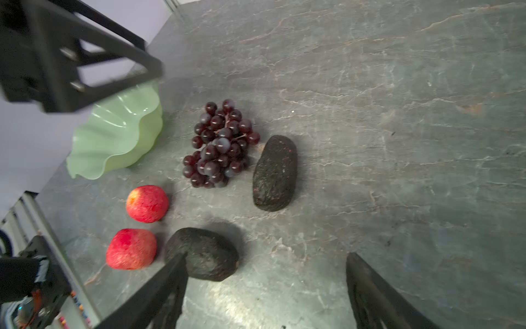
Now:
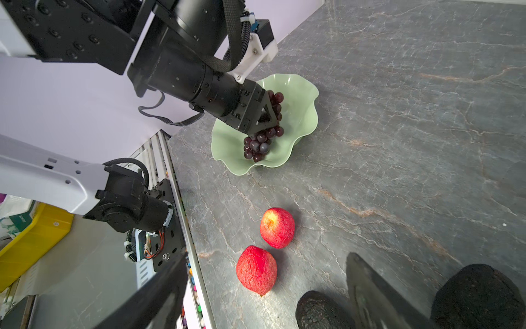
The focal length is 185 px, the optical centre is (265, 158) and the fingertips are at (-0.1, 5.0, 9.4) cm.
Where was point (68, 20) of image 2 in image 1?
out of view
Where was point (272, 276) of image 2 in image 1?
[144, 243]
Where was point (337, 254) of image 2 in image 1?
[204, 196]
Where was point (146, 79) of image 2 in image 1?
out of view
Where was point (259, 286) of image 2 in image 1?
[129, 258]
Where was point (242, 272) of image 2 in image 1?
[109, 255]
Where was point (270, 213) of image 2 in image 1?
[132, 192]
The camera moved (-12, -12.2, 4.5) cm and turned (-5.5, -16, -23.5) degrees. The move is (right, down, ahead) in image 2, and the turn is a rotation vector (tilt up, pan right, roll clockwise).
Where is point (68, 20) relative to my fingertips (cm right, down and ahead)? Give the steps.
In image 1: out of view, so can't triangulate
Estimated depth ≈ 14.0 cm
Right of the camera ≈ -15.0 cm
Down from the camera ≈ -9.8 cm
Offset = (right, down, depth) - fingertips = (-15.0, -9.8, 14.0) - (-0.1, 5.0, 9.4) = (-14.9, -14.8, 4.6) cm
Between the fingers? no
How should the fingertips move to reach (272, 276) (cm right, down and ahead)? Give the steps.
In image 1: (144, 243)
Lens distortion: small
Corrected for the turn = (144, 243) rotated by (5.5, 16, 23.5) degrees = (193, 176)
Parallax in y = 176 - 276 = -100 px
Pixels from centre = 176 - 158 = 18 px
Depth = (focal length · move down - pixels from centre · move ahead) / parallax = (185 · (-12.2) - 18 · 4.5) / (-100) = (-2257 - 81) / (-100) = -2338 / (-100) = 23.4 cm
Right of the camera ≈ 0.9 cm
Down from the camera ≈ 14.0 cm
Offset = (right, down, depth) - fingertips = (0.9, 14.0, 23.4) - (-0.1, 5.0, 9.4) = (1.0, 9.0, 14.0) cm
Between the fingers? no
